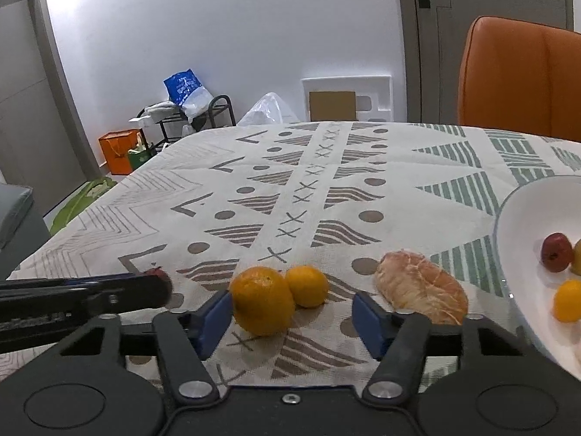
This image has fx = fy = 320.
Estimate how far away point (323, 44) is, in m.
1.449
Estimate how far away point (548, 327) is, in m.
0.132
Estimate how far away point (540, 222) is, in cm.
17.8
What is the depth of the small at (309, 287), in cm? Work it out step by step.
Real size ~ 2.7 cm
Opposite edges: (300, 265), (317, 307)
Apparent size = sqrt((317 - 300)**2 + (307 - 265)**2) = 45 px
Depth = focal length * real size / apparent size = 320 * 2.7 / 45 = 19.2 cm
